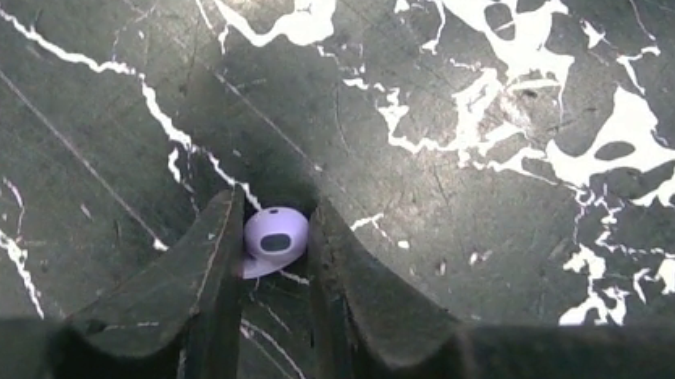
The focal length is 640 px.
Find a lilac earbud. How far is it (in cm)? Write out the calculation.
Pixel: (275, 230)
Opposite edges: (275, 208), (275, 271)
Size in pixels = 271 - 208 = 63 px
Real size ≈ 1.5 cm
Distance from the camera = focal length · real size / size in pixels = 640 · 1.5 / 63 = 15.2 cm
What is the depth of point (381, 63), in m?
0.149
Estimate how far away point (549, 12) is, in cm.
14.9
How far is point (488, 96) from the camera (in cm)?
15.1
